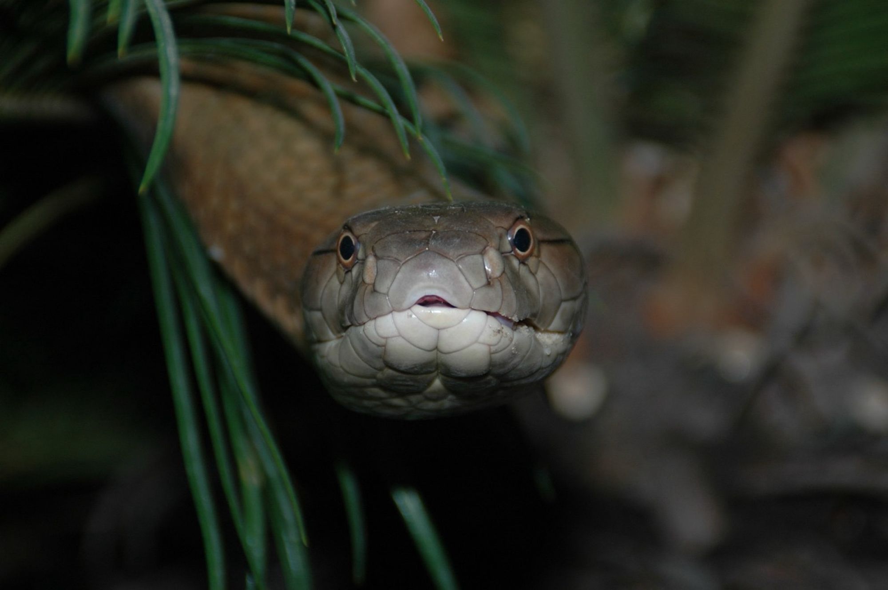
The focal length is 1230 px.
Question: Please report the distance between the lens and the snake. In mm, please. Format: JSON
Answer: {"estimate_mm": 219}

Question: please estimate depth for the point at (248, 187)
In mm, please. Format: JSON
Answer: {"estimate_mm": 241}

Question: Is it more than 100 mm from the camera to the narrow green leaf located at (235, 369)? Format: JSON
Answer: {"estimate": true}

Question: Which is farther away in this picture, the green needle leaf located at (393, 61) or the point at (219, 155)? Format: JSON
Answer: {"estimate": "point at (219, 155)"}

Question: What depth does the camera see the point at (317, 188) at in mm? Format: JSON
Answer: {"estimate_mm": 244}

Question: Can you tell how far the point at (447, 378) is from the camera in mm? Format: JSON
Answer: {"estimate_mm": 215}

